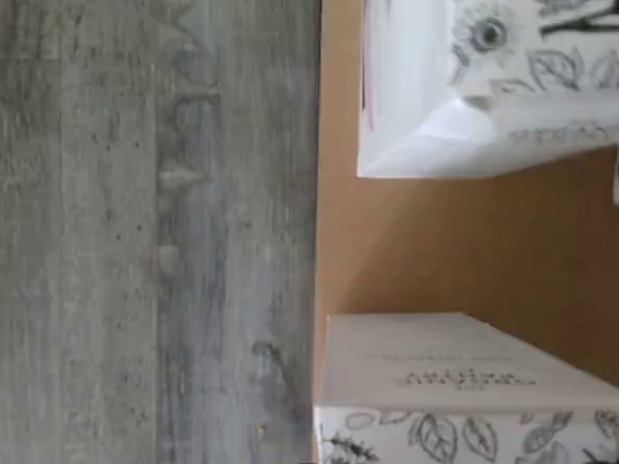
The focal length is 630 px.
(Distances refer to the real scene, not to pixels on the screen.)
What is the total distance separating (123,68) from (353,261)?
7.20 inches

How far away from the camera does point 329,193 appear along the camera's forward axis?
0.31 meters

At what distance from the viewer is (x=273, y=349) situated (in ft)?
1.26

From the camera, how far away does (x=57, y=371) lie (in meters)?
0.38

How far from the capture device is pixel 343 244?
1.028 feet

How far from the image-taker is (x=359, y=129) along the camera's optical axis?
0.974 feet

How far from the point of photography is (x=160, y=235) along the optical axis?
37.8cm

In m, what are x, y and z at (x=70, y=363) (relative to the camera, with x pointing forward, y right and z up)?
(0.375, -0.141, -0.078)

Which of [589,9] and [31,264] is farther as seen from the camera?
[31,264]

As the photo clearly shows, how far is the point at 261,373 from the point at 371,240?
122 millimetres

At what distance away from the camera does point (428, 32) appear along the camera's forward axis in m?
0.15

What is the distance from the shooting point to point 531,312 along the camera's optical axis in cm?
31.3

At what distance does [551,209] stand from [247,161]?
0.17m

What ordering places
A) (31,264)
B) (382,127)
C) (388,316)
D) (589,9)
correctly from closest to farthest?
1. (589,9)
2. (382,127)
3. (388,316)
4. (31,264)

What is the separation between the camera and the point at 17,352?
37.3cm

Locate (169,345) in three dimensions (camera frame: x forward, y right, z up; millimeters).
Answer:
(379, -84, -68)

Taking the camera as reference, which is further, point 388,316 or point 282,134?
point 282,134

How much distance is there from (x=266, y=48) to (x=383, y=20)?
0.18 metres

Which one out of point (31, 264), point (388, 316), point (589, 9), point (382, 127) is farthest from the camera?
point (31, 264)

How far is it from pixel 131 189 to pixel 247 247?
0.250 ft

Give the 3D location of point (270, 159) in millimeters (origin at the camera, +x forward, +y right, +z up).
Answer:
(382, -23, 44)

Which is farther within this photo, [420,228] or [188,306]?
[188,306]
